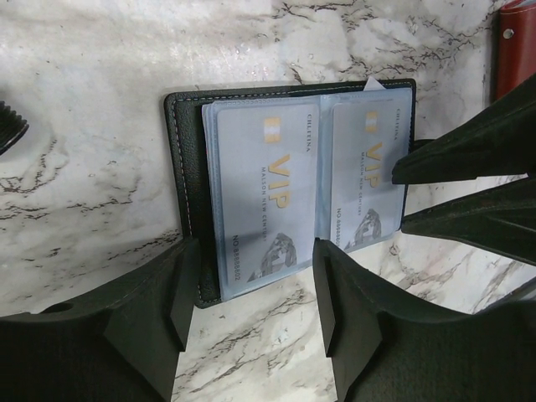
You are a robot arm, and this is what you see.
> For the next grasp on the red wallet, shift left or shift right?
right
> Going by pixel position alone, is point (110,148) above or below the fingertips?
above
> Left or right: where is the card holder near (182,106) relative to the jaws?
left
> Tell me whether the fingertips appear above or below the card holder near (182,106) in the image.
below
